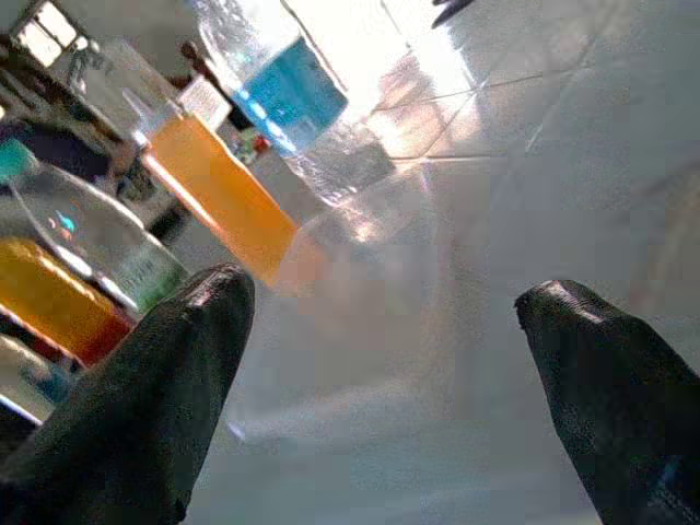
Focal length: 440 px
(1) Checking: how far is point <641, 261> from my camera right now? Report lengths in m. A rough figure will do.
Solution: It's 0.17 m away.
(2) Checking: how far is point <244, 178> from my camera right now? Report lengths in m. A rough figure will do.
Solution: It's 0.32 m away.
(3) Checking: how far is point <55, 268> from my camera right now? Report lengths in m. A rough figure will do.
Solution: It's 0.38 m away.
